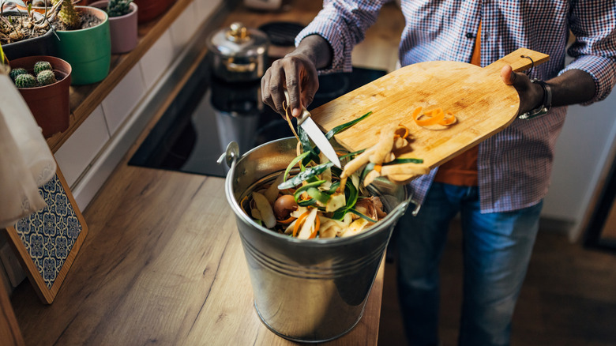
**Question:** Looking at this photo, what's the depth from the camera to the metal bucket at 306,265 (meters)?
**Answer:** Estimated at 0.979 meters.

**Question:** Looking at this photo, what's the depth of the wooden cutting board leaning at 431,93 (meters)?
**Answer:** Estimated at 1.166 meters.

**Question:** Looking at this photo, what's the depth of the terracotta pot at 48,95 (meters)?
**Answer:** Estimated at 1.105 meters.

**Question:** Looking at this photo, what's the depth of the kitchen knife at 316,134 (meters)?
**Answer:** Estimated at 1.073 meters.

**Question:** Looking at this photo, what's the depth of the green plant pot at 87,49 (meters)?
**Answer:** Estimated at 1.246 meters.

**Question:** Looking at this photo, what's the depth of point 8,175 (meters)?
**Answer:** Estimated at 0.929 meters.

